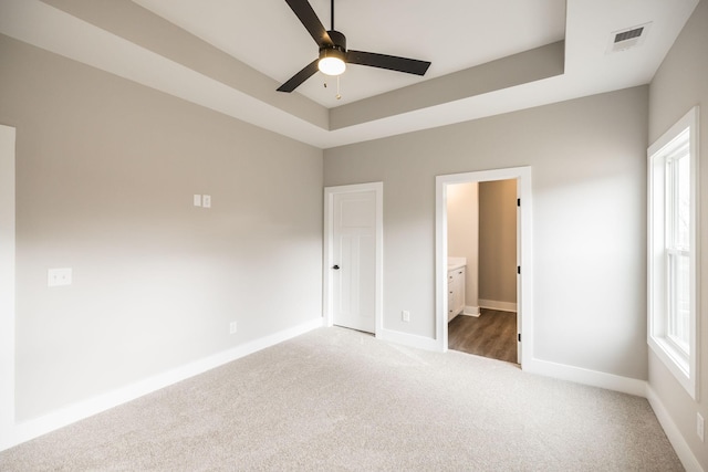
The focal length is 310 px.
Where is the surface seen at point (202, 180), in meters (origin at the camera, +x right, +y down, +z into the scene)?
(-1.50, -0.55, 3.10)

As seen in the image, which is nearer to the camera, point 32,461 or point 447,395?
point 32,461

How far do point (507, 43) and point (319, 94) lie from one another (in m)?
1.85

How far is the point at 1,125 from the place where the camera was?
1.95 m

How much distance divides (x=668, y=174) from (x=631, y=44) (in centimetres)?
102

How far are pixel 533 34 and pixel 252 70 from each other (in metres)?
2.36

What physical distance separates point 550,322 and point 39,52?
4.61 m

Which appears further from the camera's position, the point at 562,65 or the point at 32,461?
the point at 562,65

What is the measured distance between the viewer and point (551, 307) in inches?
117

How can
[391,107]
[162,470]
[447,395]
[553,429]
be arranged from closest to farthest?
[162,470], [553,429], [447,395], [391,107]

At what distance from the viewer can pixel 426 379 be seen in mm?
2928

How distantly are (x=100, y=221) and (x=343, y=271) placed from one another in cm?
286

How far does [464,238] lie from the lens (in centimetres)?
545

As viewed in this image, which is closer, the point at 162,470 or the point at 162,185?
the point at 162,470

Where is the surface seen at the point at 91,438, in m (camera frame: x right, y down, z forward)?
(-1.77, 1.36, 2.09)

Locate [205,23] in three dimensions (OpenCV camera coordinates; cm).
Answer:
(-109, -156, 229)

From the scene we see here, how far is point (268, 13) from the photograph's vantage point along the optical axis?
219 centimetres

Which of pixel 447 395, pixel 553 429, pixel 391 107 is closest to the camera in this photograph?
pixel 553 429

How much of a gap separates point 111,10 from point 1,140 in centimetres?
107

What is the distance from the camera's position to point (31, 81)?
2.08 m

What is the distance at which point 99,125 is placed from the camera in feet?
7.88

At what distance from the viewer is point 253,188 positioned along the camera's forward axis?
360 cm

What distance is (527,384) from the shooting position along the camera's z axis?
284 centimetres
